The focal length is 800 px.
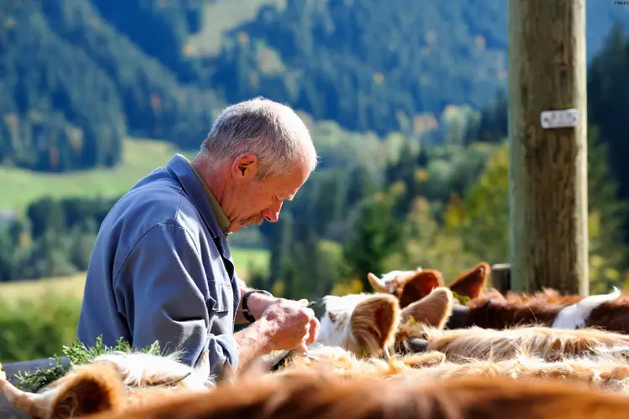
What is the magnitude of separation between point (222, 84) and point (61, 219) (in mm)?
17236

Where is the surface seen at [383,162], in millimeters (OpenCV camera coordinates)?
(4978, -3409, 57875)

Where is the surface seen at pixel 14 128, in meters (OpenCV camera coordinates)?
(-22.09, -5.96, 59.25)

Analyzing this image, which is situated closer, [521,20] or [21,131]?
[521,20]

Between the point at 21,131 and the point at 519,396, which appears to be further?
the point at 21,131

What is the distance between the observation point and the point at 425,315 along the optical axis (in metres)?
2.98

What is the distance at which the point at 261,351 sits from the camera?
2258mm

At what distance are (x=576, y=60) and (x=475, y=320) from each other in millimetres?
1579

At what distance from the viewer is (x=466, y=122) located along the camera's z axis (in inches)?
2249

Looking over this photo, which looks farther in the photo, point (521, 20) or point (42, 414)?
point (521, 20)

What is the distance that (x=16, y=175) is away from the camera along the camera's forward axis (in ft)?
183

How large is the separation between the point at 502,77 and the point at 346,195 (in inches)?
630

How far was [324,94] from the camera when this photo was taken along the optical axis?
61594 mm

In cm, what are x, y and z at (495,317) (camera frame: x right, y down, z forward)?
(72, 43, 319)

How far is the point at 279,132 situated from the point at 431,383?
1795mm

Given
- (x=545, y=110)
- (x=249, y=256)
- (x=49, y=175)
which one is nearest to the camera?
(x=545, y=110)

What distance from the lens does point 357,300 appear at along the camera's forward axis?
2920 mm

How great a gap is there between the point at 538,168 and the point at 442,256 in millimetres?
39897

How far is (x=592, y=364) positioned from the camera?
2033mm

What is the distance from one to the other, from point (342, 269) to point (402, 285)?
36123mm

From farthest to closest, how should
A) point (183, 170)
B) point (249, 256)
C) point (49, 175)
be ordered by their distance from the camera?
point (49, 175), point (249, 256), point (183, 170)

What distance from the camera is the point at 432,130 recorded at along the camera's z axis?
5988cm

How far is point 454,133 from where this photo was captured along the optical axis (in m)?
56.1
